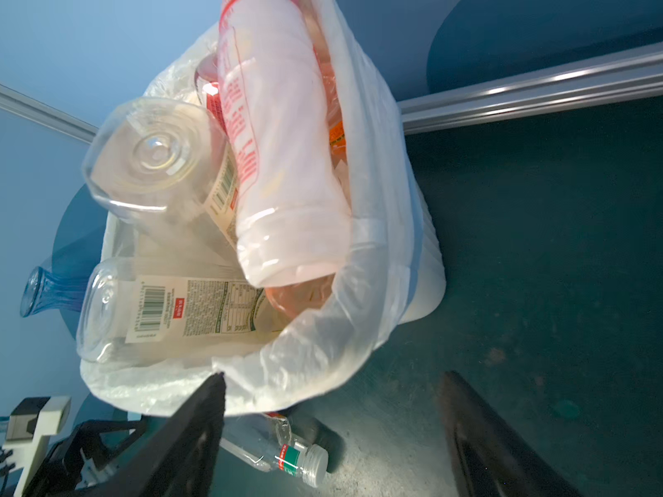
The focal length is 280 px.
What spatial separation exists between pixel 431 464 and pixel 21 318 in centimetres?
84.4

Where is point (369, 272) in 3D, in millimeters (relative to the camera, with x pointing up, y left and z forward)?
(-9, -15, 112)

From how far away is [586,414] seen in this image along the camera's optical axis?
281 millimetres

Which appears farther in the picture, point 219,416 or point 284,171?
point 284,171

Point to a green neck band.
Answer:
(284, 452)

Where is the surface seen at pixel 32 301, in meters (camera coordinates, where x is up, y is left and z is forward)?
(-0.107, 0.647, 0.594)

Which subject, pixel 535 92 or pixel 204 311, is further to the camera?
pixel 535 92

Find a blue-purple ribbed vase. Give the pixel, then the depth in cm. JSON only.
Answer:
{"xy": [47, 292], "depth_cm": 60.6}

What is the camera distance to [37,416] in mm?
331

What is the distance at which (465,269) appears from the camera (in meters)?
0.36

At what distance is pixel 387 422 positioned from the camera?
0.38 meters

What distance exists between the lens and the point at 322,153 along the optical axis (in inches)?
4.87

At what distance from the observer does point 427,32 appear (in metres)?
0.28

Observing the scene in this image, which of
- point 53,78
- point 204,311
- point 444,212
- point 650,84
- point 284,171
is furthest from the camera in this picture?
point 53,78

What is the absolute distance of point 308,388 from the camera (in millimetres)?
116

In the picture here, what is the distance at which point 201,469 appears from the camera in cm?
8.4

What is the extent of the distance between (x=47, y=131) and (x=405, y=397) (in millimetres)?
882

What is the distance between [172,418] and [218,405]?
0.069 ft

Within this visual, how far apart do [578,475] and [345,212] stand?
34.8 cm

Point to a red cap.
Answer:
(228, 12)
